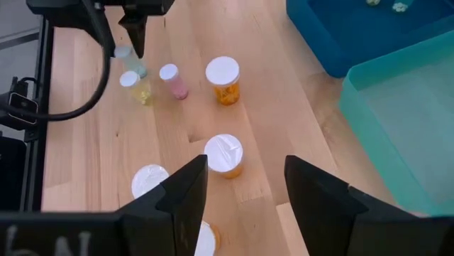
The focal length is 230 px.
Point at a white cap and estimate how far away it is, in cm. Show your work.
Location: (223, 67)
Opposite edges: (206, 71), (239, 71)
Apparent size = 239 − 206 = 33 px
Real size ≈ 4.5 cm
Depth = focal length × real size / apparent size = 230 × 4.5 / 33 = 31.4 cm
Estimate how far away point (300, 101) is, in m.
0.350
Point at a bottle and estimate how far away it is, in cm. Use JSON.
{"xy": [169, 75], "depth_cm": 31.8}
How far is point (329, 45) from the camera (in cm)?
31.7
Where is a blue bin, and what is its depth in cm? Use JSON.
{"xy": [352, 32], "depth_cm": 38.3}
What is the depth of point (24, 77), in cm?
40.7
